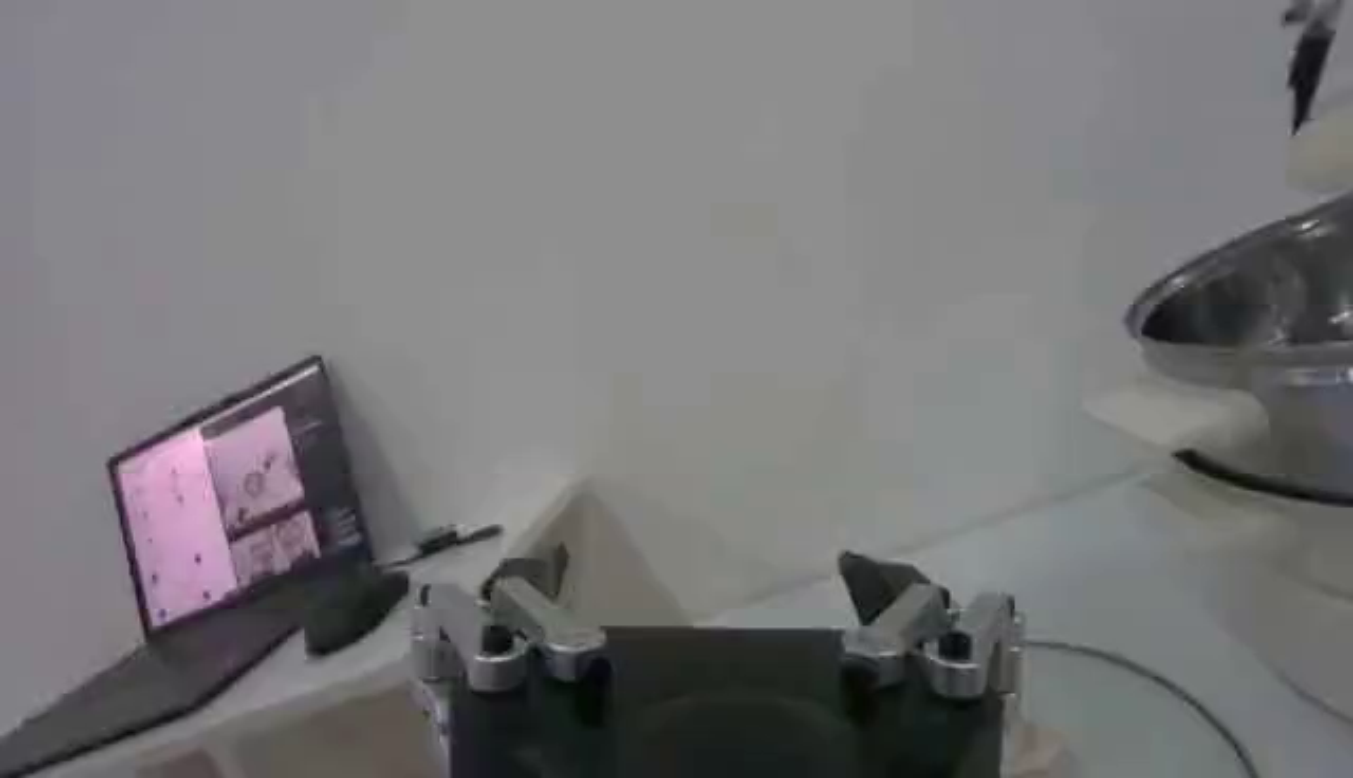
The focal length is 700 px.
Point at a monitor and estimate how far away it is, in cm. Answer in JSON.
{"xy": [233, 489], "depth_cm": 87.2}
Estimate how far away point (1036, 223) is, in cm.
64.0
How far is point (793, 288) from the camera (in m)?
0.70
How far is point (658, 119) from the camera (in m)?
0.69
